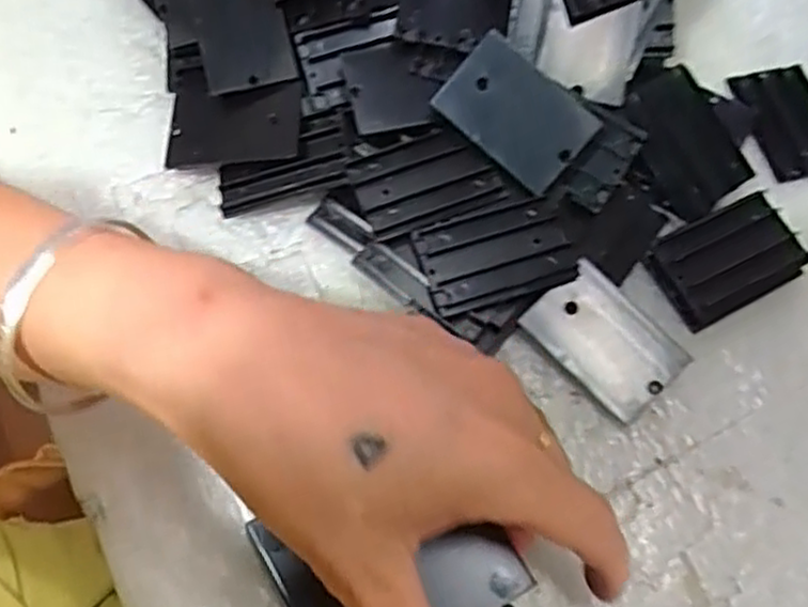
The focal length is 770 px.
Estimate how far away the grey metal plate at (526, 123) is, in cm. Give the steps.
Endpoints: (460, 64), (573, 161)
Real size: about 5.7 cm
Apparent size = sqrt((573 - 460)^2 + (161 - 64)^2) = 149 px
Depth = focal length * real size / apparent size = 770 * 5.7 / 149 = 29.5 cm
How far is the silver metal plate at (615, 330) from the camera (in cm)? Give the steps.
Endpoints: (552, 289), (660, 393)
Real size: about 5.6 cm
Apparent size = sqrt((660 - 552)^2 + (393 - 289)^2) = 150 px
Depth = focal length * real size / apparent size = 770 * 5.6 / 150 = 28.7 cm
